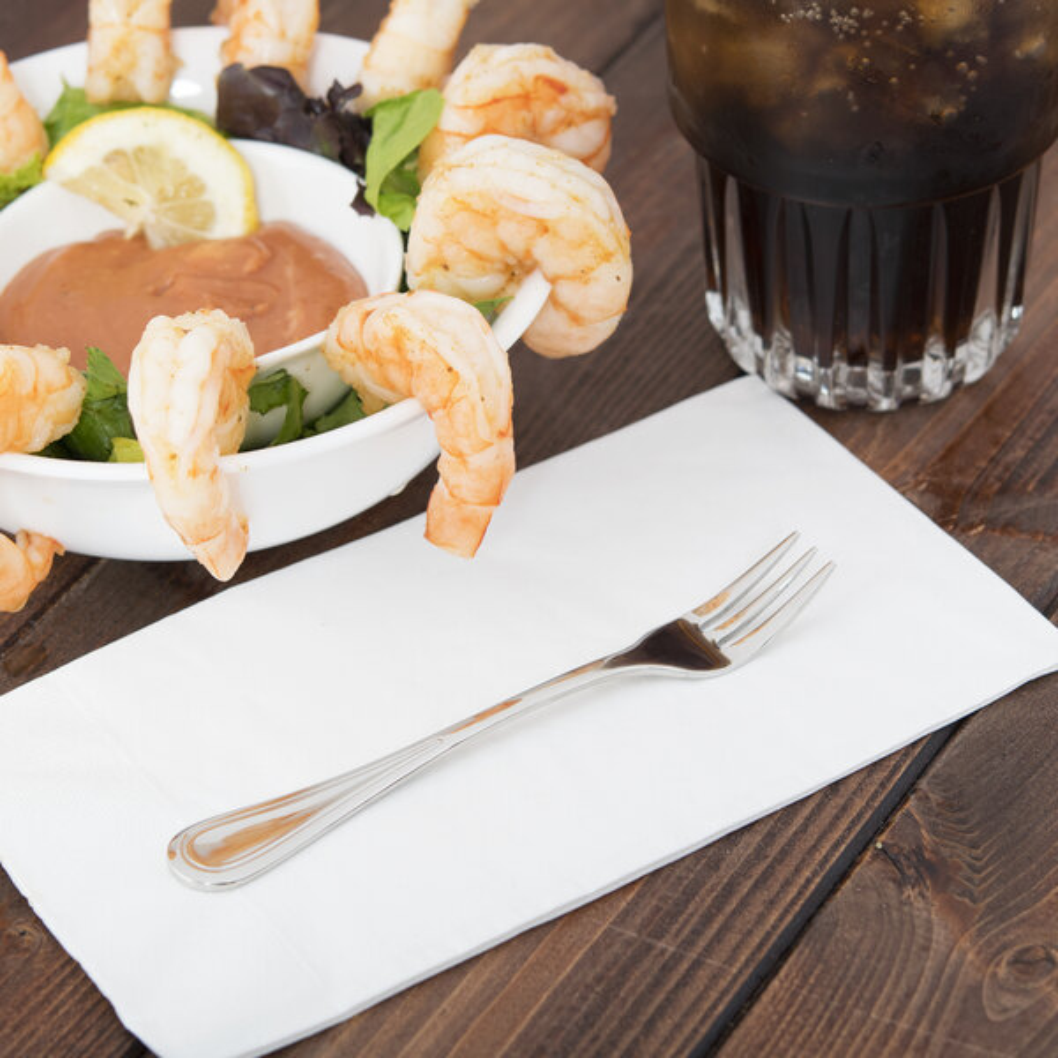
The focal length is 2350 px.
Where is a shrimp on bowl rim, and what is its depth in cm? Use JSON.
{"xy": [445, 390], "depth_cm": 45.9}
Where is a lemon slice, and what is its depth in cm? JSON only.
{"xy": [159, 175], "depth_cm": 54.8}
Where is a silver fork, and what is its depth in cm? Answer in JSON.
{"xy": [369, 782], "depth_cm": 44.8}
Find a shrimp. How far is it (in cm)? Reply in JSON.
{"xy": [193, 425], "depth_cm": 44.2}
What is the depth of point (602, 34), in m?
0.669
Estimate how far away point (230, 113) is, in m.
0.565
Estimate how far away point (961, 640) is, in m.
0.473
